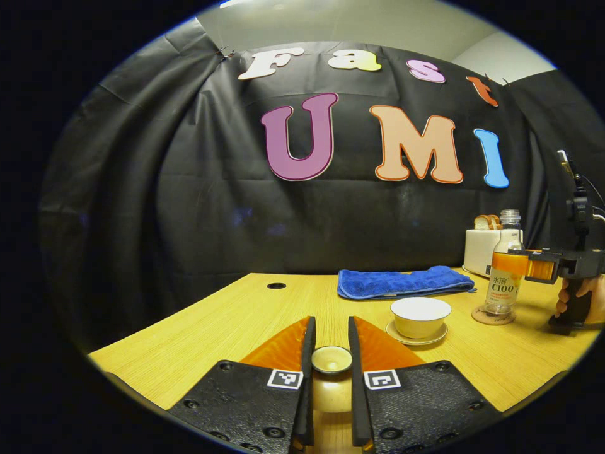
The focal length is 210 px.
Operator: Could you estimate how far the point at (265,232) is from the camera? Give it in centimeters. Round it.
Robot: The depth is 66 centimeters.
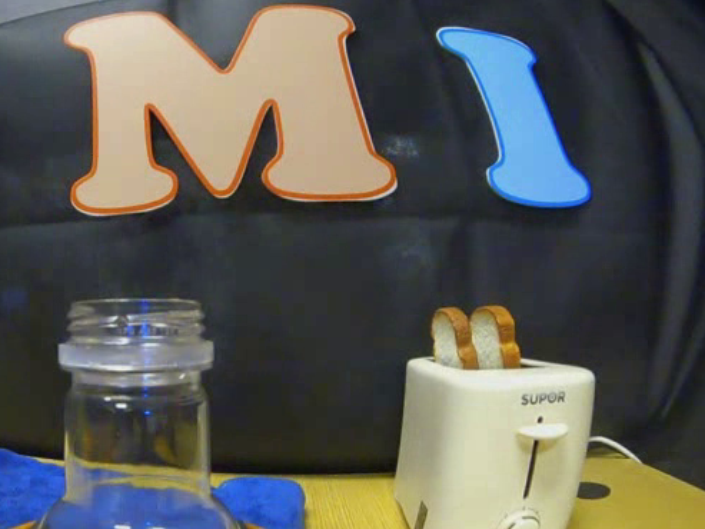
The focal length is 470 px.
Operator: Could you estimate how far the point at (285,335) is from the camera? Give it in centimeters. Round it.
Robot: The depth is 57 centimeters.
